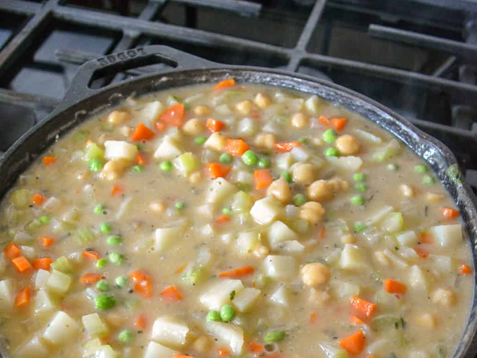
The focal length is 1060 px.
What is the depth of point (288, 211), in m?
0.673
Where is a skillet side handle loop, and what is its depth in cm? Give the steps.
Location: (127, 63)
Endpoints: (67, 89), (211, 62)
Span in pixels = √((211 - 67)² + (89 - 62)²) = 147 px
Actual span ≈ 10.0 cm
Distance = focal length × actual span / span in pixels = 1060 × 10.0 / 147 = 72.1 cm
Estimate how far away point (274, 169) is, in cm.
70.6
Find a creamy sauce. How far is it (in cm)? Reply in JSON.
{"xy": [228, 277], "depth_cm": 64.1}
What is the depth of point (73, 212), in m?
0.678
